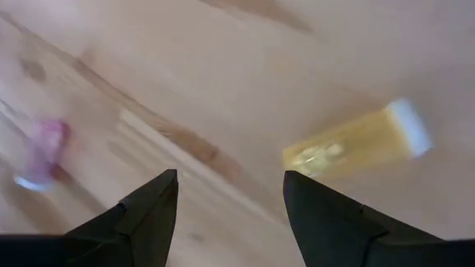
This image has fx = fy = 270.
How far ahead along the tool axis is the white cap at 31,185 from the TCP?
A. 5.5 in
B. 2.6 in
A

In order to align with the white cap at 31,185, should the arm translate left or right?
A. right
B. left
B

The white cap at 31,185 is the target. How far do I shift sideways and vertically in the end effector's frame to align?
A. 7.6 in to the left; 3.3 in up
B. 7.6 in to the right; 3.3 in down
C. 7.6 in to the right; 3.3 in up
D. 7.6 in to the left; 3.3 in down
D

